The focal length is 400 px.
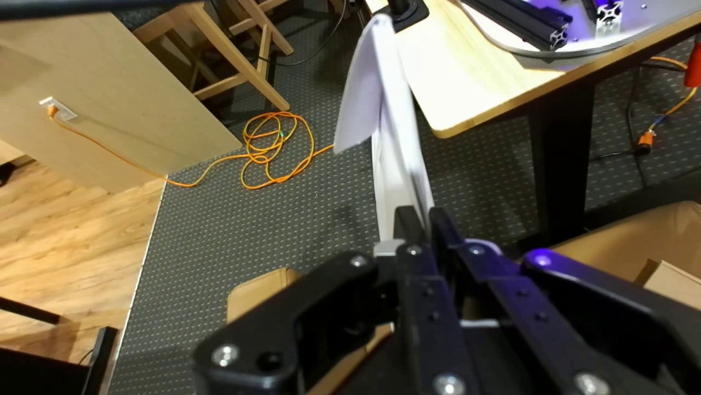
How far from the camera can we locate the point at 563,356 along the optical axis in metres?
0.08

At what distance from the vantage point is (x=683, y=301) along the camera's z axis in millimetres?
506

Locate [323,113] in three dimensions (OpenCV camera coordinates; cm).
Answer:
(-12.6, -36.0, 170.9)

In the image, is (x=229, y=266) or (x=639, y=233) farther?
(x=229, y=266)

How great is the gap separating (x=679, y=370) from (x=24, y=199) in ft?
10.17

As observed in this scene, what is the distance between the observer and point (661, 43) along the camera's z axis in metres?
0.48

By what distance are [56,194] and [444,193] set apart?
221.6 cm

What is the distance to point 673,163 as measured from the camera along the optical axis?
1048mm

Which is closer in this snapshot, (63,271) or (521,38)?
(521,38)

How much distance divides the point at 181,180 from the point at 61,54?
2.190 feet

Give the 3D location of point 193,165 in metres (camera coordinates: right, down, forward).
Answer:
(-0.755, -0.157, 1.896)

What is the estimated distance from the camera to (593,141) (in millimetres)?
1169

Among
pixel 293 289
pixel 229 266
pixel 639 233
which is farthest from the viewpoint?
pixel 229 266

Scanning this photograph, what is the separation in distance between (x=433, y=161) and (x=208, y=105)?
1.30m

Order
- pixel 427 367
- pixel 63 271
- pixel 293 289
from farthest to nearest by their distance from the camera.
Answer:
pixel 63 271 > pixel 293 289 > pixel 427 367

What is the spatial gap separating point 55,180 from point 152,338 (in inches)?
59.65

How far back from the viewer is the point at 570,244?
653 mm

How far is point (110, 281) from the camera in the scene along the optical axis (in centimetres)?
170.5

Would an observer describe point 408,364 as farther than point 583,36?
No

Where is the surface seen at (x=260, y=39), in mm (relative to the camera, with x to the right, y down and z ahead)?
(-453, -777, 1967)

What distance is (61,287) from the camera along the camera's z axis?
1823 millimetres

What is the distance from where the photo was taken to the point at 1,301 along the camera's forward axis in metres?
1.55

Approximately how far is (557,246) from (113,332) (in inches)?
62.39
